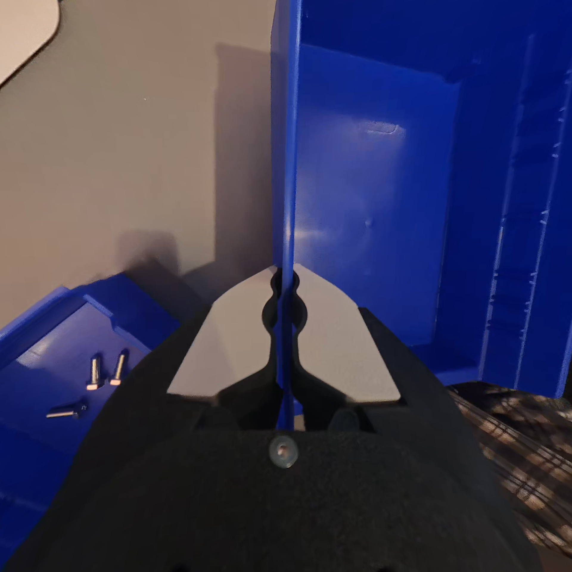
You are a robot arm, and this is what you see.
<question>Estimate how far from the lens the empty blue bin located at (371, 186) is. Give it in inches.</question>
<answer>8.3 inches</answer>
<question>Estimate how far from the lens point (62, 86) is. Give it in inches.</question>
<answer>7.2 inches</answer>
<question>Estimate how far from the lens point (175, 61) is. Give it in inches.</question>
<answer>7.8 inches</answer>
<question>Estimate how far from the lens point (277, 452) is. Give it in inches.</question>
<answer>2.0 inches</answer>
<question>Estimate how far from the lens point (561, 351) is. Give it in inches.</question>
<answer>6.8 inches</answer>
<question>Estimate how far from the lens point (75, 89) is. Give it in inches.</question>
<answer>7.3 inches</answer>
